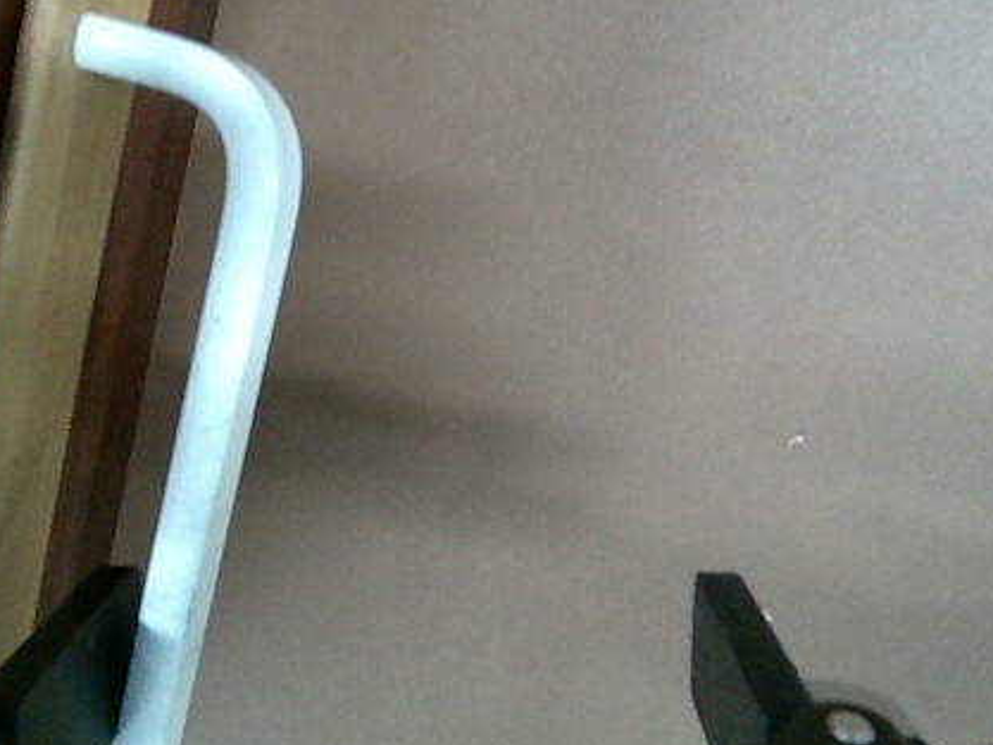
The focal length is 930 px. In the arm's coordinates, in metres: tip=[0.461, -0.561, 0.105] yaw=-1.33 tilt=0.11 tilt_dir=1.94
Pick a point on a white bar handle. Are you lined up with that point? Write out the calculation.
White bar handle: at (229, 94)
Spot straight below the gripper: (488, 439)
Error right in the image ≈ -0.019 m
Error up in the image ≈ 0.090 m
Image right, in the arm's axes = (cos(yaw), sin(yaw)) = (cos(-1.33), sin(-1.33)) = (0.238, -0.971)
Image up, in the arm's axes = (-sin(yaw), cos(yaw)) = (0.971, 0.238)
Move = error right × image right + error up × image up = -0.019 × (0.238, -0.971) + 0.090 × (0.971, 0.238) = (0.083, 0.040) m
Goal = tip + move = (0.461, -0.561) + (0.083, 0.040) = (0.544, -0.521) m
Distance to move = √(0.083² + 0.040²) = 0.092 m
Lined up (within 0.02 m)? 0.092 ≥ 0.02, so no
